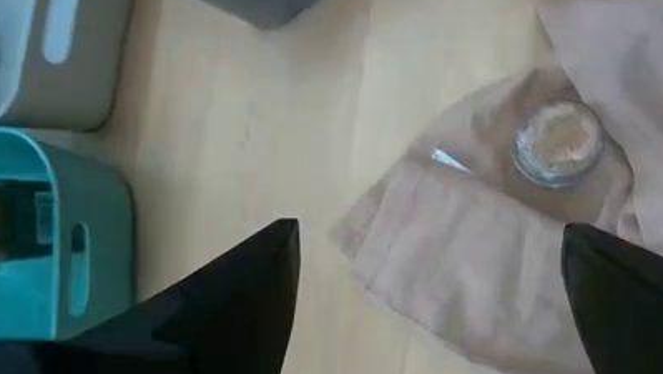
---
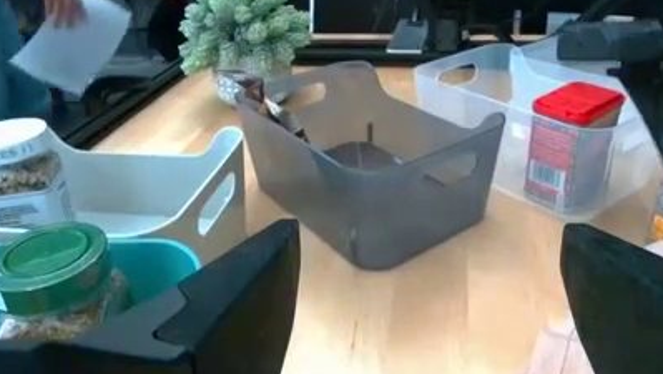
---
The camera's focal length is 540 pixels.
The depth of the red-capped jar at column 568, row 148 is 38 cm.
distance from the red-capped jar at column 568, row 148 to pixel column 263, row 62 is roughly 34 cm
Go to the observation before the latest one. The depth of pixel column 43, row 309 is 36 cm.
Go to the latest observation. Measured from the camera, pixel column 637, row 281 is 8 cm away.
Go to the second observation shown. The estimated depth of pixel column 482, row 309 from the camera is 33 cm.
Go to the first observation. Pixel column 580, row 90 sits 26 cm from the camera.
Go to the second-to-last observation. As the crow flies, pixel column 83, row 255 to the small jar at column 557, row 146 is 25 cm.
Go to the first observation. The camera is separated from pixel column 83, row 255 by 30 cm.
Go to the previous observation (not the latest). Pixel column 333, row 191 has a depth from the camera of 32 cm.
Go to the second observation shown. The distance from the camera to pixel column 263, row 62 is 58 cm.
